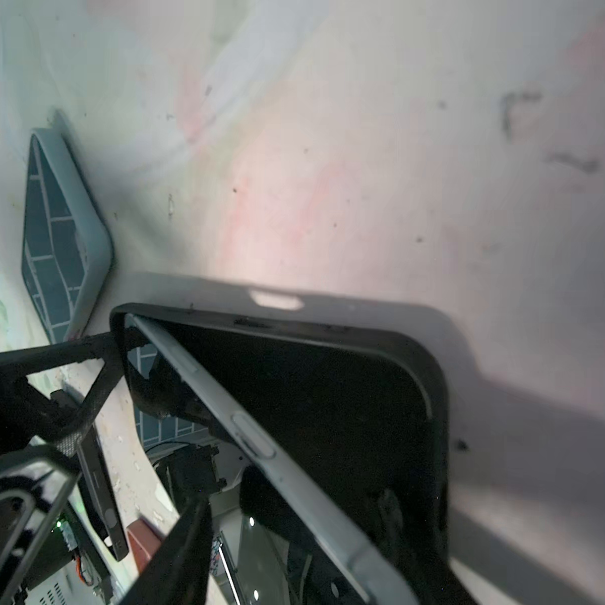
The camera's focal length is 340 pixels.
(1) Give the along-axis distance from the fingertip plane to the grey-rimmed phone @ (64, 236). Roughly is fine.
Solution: 5 inches.
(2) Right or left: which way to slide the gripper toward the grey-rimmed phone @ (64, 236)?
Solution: Left.
